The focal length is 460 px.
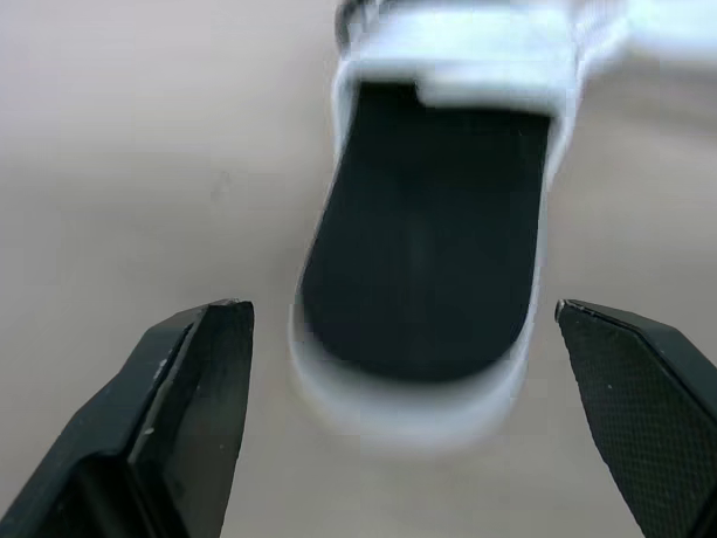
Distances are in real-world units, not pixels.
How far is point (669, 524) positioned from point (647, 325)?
2.9 cm

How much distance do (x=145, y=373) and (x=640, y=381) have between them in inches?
2.95

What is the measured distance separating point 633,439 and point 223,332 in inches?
2.79

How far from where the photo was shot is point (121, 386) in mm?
63

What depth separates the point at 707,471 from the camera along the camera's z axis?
5.9cm

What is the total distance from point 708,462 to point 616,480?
25mm

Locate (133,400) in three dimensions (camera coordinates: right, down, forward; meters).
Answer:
(-0.029, 0.017, 0.060)

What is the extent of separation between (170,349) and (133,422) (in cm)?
1.2

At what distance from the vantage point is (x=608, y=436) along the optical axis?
0.272 ft

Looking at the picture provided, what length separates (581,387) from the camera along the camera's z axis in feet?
0.304

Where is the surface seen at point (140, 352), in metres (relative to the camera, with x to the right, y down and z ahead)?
(-0.032, 0.012, 0.069)

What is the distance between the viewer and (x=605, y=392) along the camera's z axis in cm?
8.4

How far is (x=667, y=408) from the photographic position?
0.066 m

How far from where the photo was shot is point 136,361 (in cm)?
6.7

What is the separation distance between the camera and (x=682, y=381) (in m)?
0.063

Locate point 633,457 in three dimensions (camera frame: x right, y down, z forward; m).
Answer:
(0.045, 0.031, 0.075)

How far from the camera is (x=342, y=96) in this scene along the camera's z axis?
0.476ft
